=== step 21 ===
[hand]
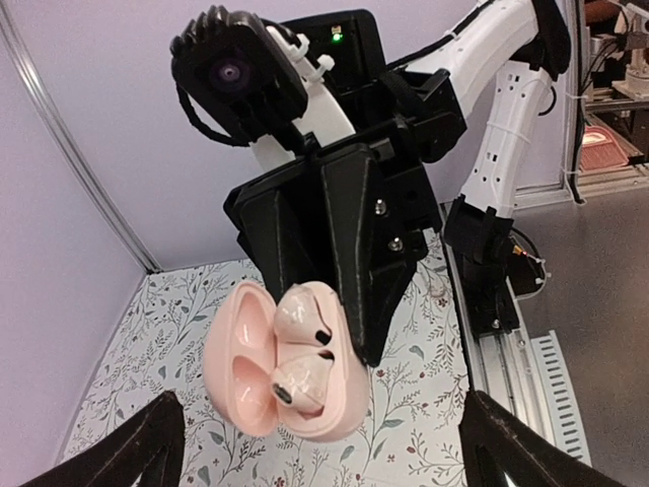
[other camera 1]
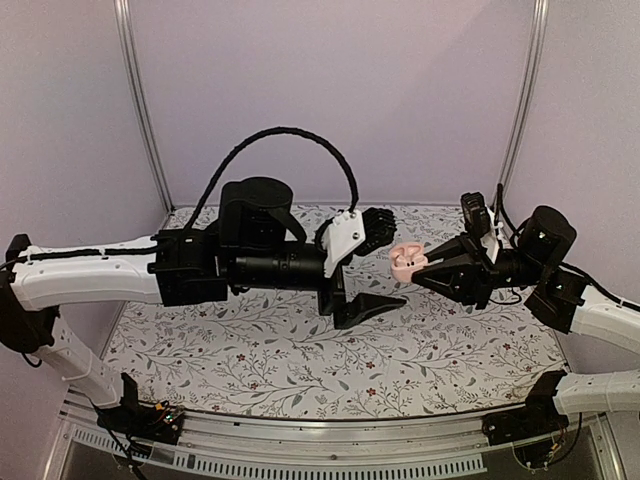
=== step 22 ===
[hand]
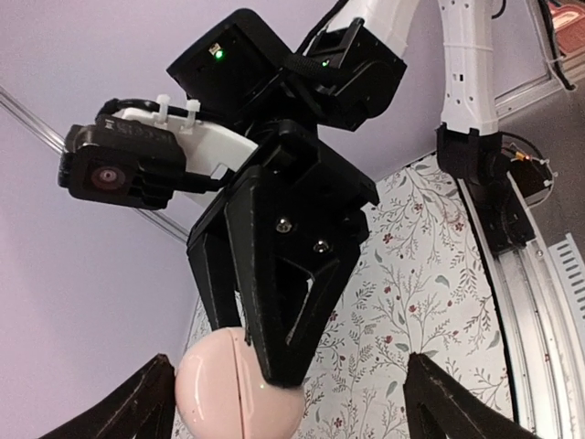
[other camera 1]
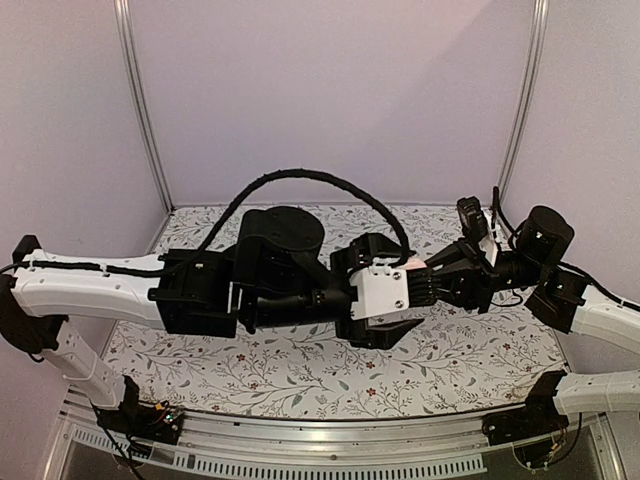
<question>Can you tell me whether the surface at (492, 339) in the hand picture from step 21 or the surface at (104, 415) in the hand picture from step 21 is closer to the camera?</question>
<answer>surface at (492, 339) in the hand picture from step 21</answer>
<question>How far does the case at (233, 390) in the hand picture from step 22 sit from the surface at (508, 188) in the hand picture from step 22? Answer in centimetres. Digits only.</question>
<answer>46.6</answer>
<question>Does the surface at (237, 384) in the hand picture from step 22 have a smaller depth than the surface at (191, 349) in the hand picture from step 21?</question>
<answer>Yes</answer>
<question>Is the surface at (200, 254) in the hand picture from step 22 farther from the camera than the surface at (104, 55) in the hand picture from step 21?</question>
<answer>No</answer>
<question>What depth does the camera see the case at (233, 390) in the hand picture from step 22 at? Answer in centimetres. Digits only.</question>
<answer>9.0</answer>
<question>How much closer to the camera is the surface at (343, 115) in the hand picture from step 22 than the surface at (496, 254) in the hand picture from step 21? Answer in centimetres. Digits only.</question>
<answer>17.9</answer>
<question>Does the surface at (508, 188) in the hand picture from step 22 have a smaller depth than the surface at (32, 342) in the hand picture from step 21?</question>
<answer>Yes</answer>
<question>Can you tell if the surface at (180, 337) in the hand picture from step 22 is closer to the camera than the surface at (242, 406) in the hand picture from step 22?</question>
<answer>No</answer>
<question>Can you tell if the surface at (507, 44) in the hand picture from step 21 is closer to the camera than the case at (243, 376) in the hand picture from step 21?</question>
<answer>No</answer>
